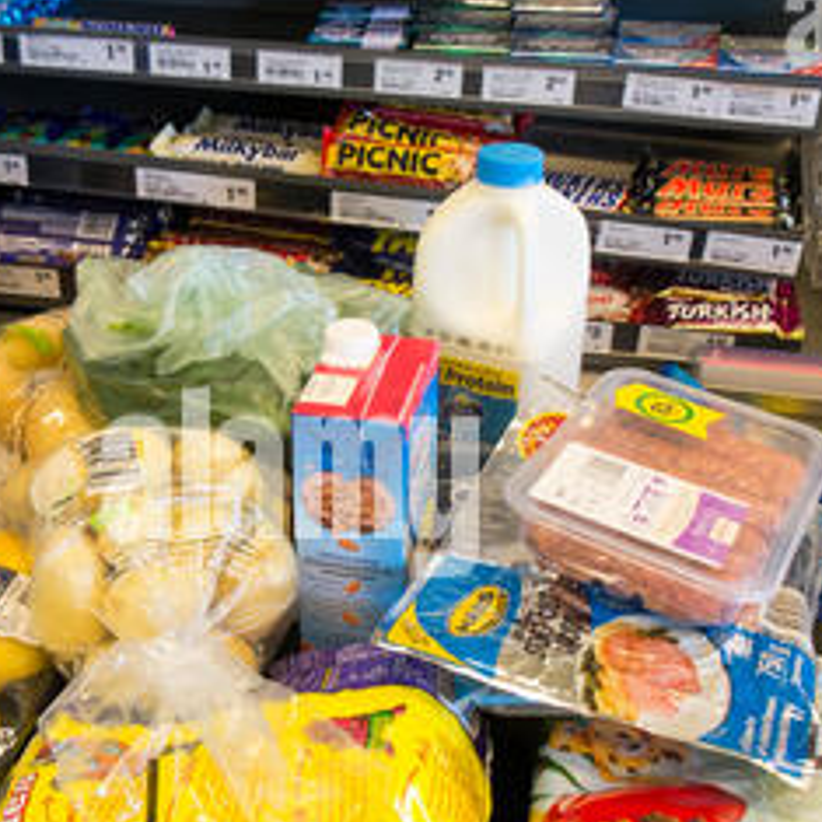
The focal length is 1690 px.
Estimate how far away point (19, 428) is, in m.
1.086
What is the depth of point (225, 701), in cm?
87.7
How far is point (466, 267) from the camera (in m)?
1.022
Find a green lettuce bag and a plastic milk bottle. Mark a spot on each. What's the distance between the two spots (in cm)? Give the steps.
Green lettuce bag: at (208, 330), depth: about 104.8 cm
Plastic milk bottle: at (501, 292), depth: about 102.1 cm
Difference across the image: about 18.0 cm
Depth difference = 104.8 - 102.1 = 2.7 cm
Distance = sqrt(difference across the image^2 + depth difference^2) = sqrt(18.0^2 + 2.7^2) = 18.2 cm
